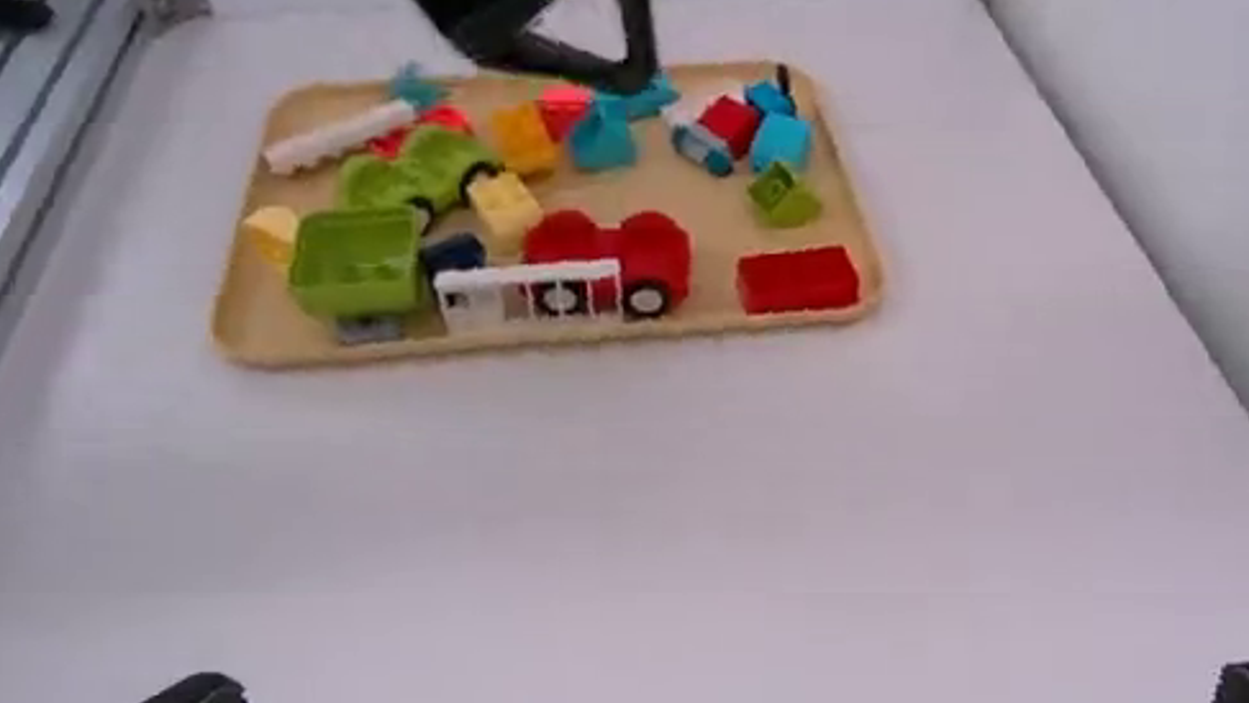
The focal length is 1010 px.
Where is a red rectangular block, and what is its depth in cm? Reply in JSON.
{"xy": [816, 280], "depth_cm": 56.9}
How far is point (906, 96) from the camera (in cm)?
75.1
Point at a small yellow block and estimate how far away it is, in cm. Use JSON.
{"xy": [527, 147], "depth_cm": 64.2}
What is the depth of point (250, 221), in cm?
57.1
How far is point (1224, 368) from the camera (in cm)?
60.3
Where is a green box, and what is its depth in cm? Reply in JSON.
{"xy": [355, 268], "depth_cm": 55.3}
